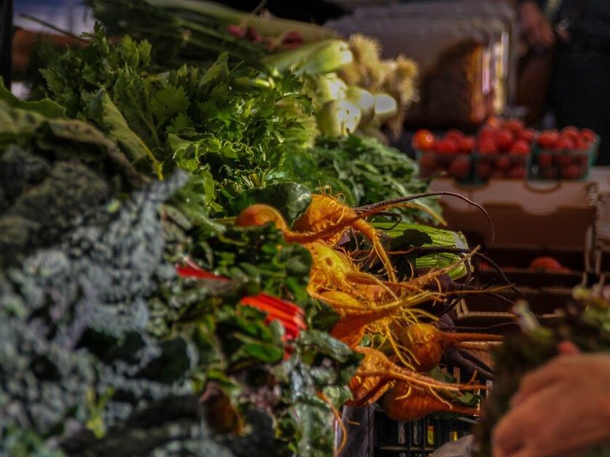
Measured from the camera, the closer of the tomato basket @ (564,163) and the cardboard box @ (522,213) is the cardboard box.
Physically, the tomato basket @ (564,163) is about 0.137 meters in length.
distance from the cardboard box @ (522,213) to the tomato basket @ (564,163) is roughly 0.498 meters
